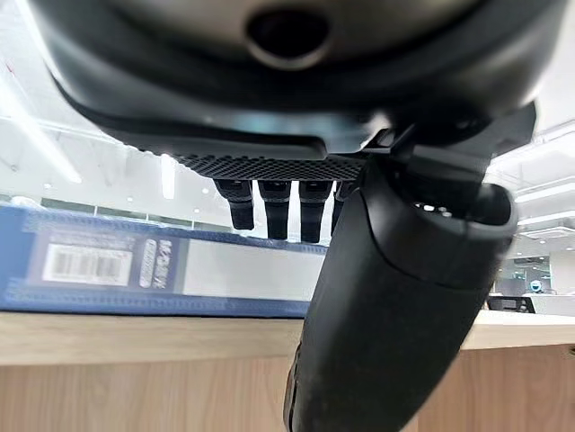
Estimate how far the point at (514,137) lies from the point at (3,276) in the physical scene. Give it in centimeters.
~16.1 cm.
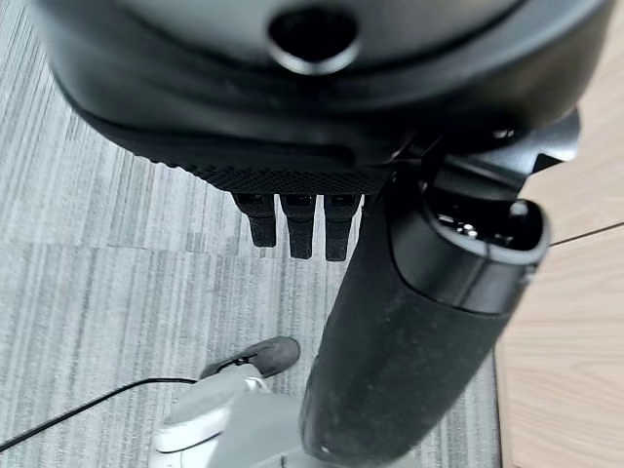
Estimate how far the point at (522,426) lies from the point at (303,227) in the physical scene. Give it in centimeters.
~71.0 cm.
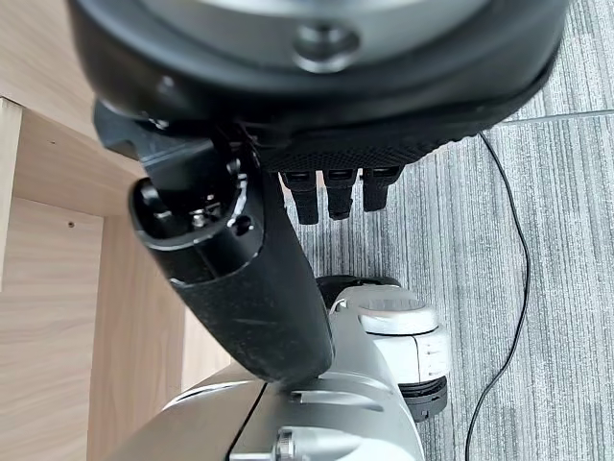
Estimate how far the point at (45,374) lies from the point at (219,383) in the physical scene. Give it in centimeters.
~58.9 cm.
